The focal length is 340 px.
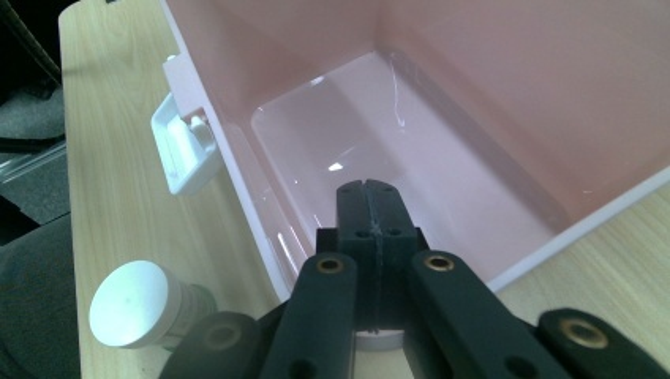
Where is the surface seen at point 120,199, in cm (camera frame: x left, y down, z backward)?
(16.3, 0.8, -26.1)

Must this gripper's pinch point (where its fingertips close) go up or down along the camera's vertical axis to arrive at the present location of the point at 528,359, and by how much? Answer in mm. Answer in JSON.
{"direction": "down", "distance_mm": 18}

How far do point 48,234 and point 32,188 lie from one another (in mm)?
1089

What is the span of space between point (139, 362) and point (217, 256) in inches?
2.90

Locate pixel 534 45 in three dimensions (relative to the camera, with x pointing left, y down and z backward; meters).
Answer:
(-0.112, -0.080, -0.190)

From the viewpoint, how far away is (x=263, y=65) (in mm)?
253

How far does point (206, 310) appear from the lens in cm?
20.1

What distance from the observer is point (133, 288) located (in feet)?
0.543

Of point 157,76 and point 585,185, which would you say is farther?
point 157,76

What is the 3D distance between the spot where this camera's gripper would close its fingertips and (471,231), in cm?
12.3

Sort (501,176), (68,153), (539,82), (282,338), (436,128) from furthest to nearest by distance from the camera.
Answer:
(68,153)
(436,128)
(501,176)
(539,82)
(282,338)

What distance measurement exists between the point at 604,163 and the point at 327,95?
0.612 feet

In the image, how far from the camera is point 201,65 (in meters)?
0.220

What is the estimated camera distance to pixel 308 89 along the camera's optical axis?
28.1 centimetres

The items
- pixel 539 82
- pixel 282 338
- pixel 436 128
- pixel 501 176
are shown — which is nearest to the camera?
pixel 282 338

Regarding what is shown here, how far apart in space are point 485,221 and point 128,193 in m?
0.258

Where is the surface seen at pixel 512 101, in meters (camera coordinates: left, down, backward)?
(-0.115, -0.056, -0.220)

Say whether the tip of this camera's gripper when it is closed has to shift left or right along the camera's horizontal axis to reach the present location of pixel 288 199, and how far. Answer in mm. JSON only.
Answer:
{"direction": "left", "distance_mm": 40}

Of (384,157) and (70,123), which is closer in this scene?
(384,157)

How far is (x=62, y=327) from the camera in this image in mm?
310

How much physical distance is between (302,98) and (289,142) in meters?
0.043

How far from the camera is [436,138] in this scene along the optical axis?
242mm

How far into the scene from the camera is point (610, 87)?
16.7 cm

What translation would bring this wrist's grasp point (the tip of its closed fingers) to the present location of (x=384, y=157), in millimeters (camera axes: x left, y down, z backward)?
(-27, -29, -129)

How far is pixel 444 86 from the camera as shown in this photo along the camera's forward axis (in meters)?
0.259

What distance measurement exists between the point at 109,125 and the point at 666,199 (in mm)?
413

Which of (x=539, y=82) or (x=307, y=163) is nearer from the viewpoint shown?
(x=539, y=82)
